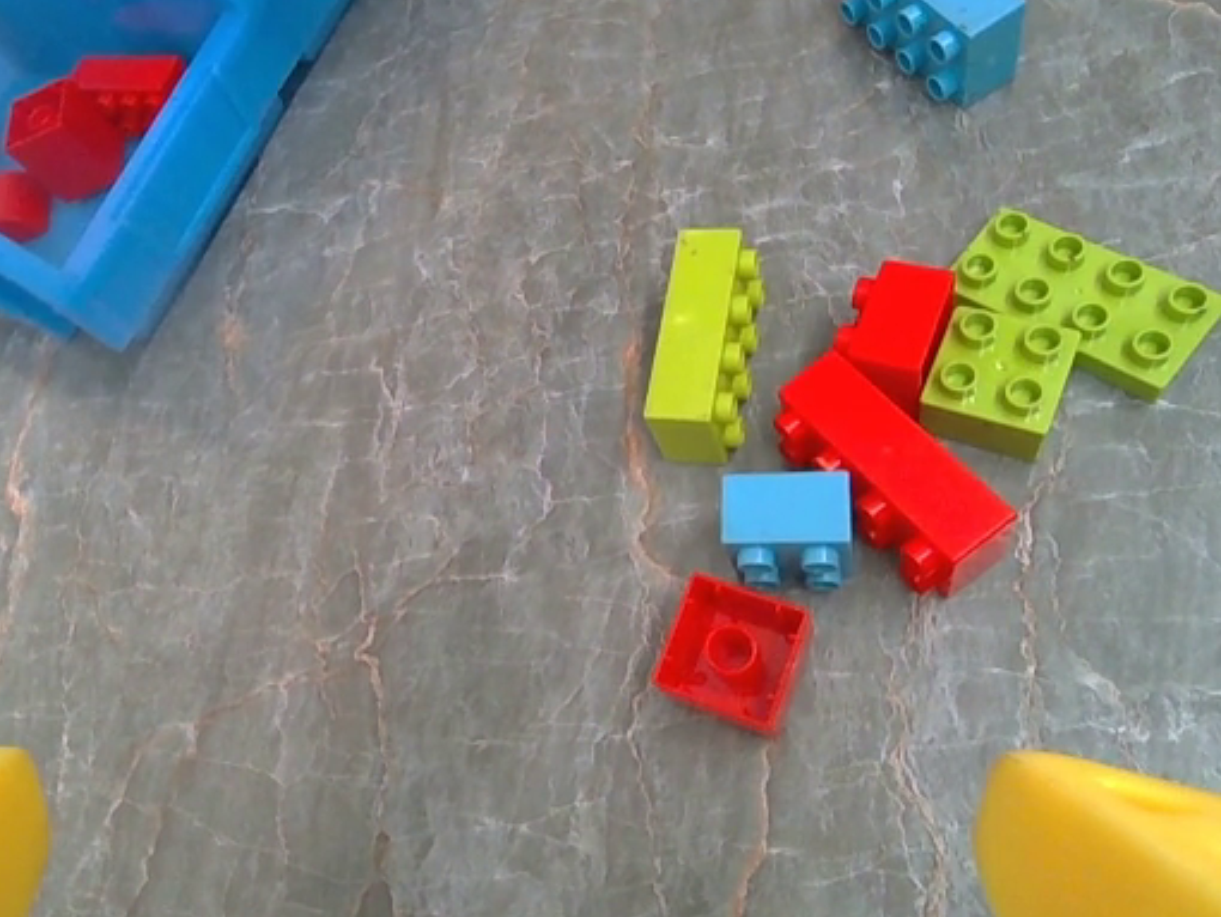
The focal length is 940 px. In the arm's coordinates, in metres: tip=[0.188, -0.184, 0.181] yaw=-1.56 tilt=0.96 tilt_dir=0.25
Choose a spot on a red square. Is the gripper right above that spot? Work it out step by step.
Red square: at (738, 640)
Where the gripper would land: (735, 870)
Gap right in the picture ≈ 0.010 m
Gap up in the picture ≈ 0.054 m
Picture right, in the arm's axes = (cos(yaw), sin(yaw)) = (cos(-1.56), sin(-1.56)) = (0.011, -1.000)
Picture up, in the arm's axes = (-sin(yaw), cos(yaw)) = (1.000, 0.011)
Move = gap right · picture right + gap up · picture up = 0.010 · (0.011, -1.000) + 0.054 · (1.000, 0.011) = (0.054, -0.009) m
Target = tip + move = (0.188, -0.184) + (0.054, -0.009) = (0.242, -0.193) m
Distance to move = √(0.054² + (-0.009)²) = 0.055 m
Lined up (within 0.02 m)? 0.055 ≥ 0.02, so no
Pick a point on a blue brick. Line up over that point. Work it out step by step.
Blue brick: at (925, 5)
Where the gripper would land: (735, 870)
Gap right in the picture ≈ 0.092 m
Gap up in the picture ≈ 0.241 m
Picture right, in the arm's axes = (cos(yaw), sin(yaw)) = (cos(-1.56), sin(-1.56)) = (0.011, -1.000)
Picture up, in the arm's axes = (-sin(yaw), cos(yaw)) = (1.000, 0.011)
Move = gap right · picture right + gap up · picture up = 0.092 · (0.011, -1.000) + 0.241 · (1.000, 0.011) = (0.242, -0.089) m
Target = tip + move = (0.188, -0.184) + (0.242, -0.089) = (0.430, -0.273) m
Distance to move = √(0.242² + (-0.089)²) = 0.258 m
Already lined up (within 0.02 m)? 0.258 ≥ 0.02, so no
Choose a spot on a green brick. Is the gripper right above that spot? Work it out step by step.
Green brick: at (1143, 317)
Where the gripper would land: (735, 870)
Gap right in the picture ≈ 0.124 m
Gap up in the picture ≈ 0.132 m
Picture right, in the arm's axes = (cos(yaw), sin(yaw)) = (cos(-1.56), sin(-1.56)) = (0.011, -1.000)
Picture up, in the arm's axes = (-sin(yaw), cos(yaw)) = (1.000, 0.011)
Move = gap right · picture right + gap up · picture up = 0.124 · (0.011, -1.000) + 0.132 · (1.000, 0.011) = (0.133, -0.123) m
Target = tip + move = (0.188, -0.184) + (0.133, -0.123) = (0.321, -0.307) m
Distance to move = √(0.133² + (-0.123)²) = 0.181 m
Lined up (within 0.02 m)? 0.181 ≥ 0.02, so no
